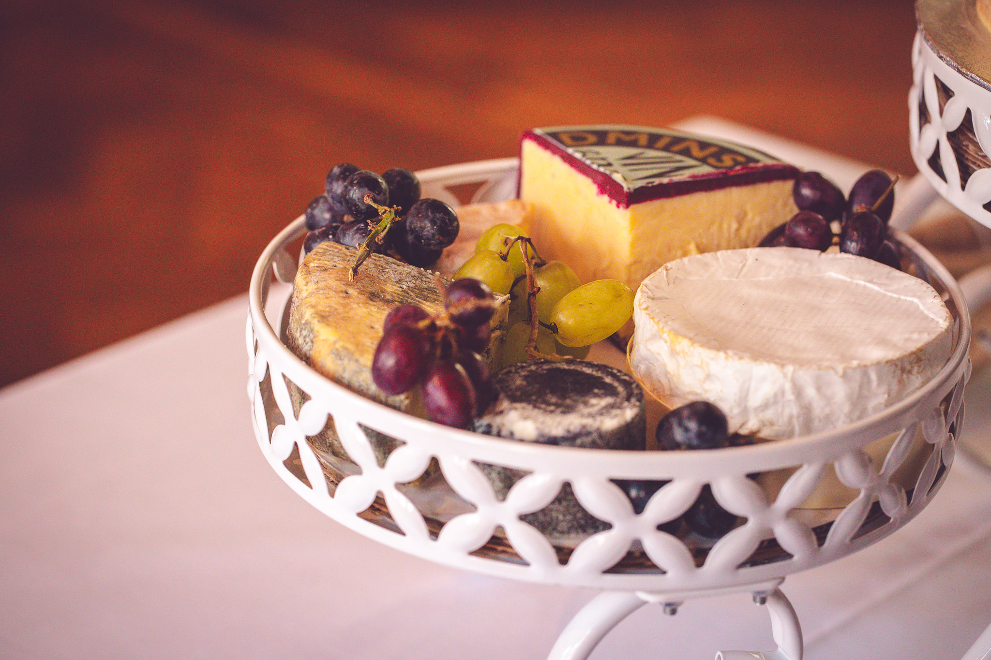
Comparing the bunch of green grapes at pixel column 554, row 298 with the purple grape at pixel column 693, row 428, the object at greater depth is the bunch of green grapes.
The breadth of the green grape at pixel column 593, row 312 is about 2cm.
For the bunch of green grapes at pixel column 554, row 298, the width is 6cm.
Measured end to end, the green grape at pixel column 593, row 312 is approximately 3cm.
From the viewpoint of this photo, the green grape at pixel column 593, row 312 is 48cm away.
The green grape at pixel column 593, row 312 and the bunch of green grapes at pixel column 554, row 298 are 3cm apart.
